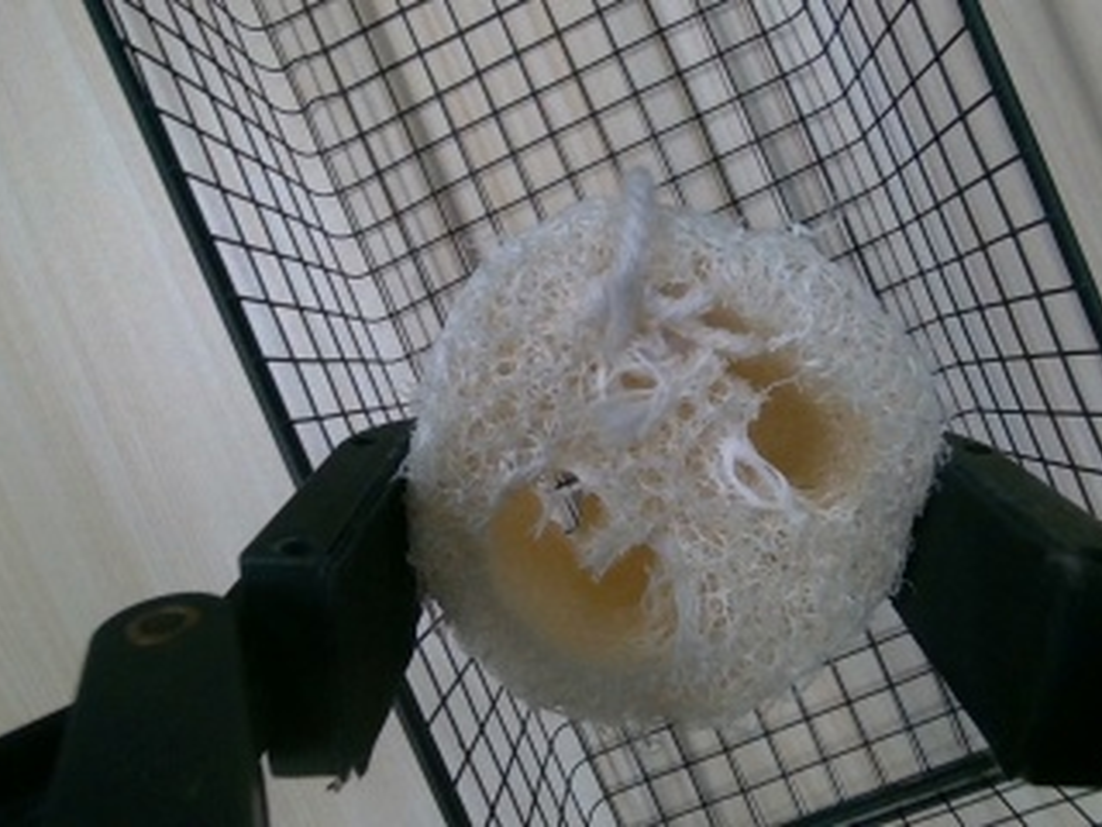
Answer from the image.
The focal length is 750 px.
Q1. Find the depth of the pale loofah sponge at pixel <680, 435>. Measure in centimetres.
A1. Maybe 7.0 cm.

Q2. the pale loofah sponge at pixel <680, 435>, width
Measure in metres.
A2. Around 0.050 m across.

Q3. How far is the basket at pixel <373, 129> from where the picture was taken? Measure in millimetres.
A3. I'd estimate 218 mm.

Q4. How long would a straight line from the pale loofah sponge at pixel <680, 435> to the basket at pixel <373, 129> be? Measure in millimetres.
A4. Best guess: 184 mm.

